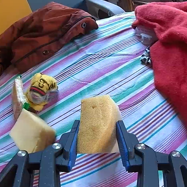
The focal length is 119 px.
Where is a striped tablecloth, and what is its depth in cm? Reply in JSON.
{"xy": [98, 65], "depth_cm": 24.1}
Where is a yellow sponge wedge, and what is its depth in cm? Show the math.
Position in the image: (98, 121)
Edge pixels: (79, 123), (115, 125)
Apparent size = √((115 - 79)² + (125 - 123)²) = 36 px
Physical size ≈ 3.2 cm
Distance from the camera = focal length × physical size / apparent size = 119 × 3.2 / 36 = 10.6 cm
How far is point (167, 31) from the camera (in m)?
0.17
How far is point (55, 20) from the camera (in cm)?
27.8
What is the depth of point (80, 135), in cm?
9.6
